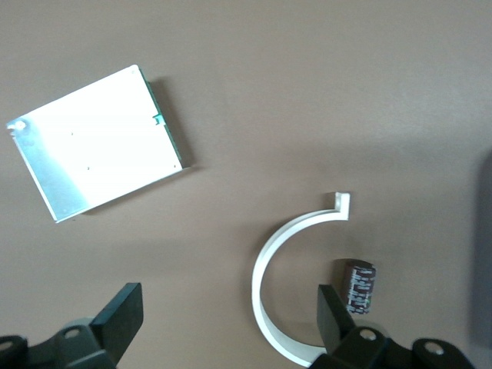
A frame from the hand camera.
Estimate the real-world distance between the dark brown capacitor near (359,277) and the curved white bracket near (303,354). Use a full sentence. Between the dark brown capacitor near (359,277) and the curved white bracket near (303,354), the distance is 10.3 centimetres.
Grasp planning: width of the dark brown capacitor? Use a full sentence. The breadth of the dark brown capacitor is about 2.7 centimetres.
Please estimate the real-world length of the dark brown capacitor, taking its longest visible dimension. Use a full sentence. Judging from the image, the dark brown capacitor is about 5.1 centimetres long.
